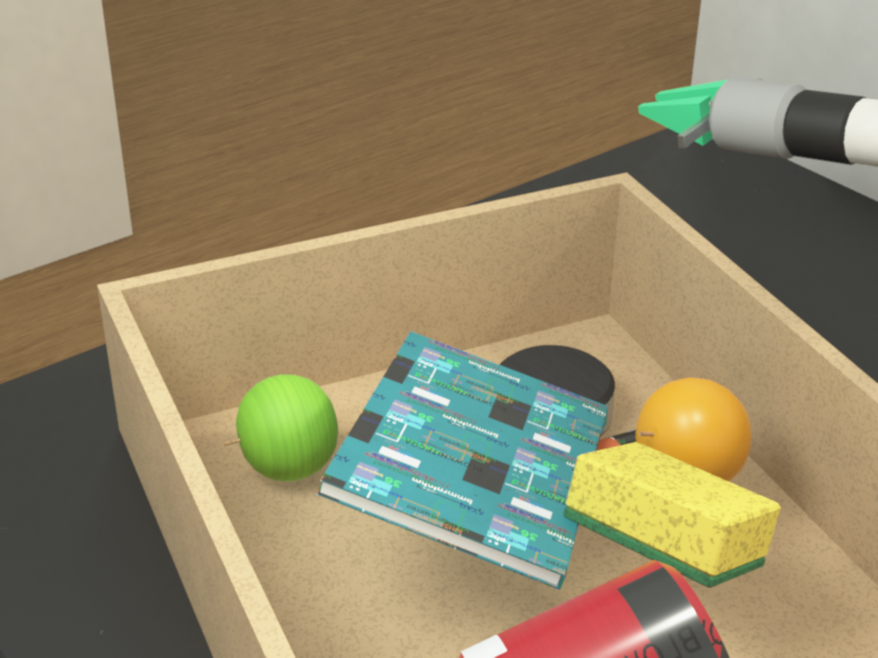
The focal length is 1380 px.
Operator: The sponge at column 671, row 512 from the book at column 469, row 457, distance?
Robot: 13.0 centimeters.
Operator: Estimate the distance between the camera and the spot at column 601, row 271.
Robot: 106.8 centimeters.
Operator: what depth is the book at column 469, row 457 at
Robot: 80.7 centimeters.
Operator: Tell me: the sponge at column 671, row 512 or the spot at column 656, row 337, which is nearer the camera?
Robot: The sponge at column 671, row 512.
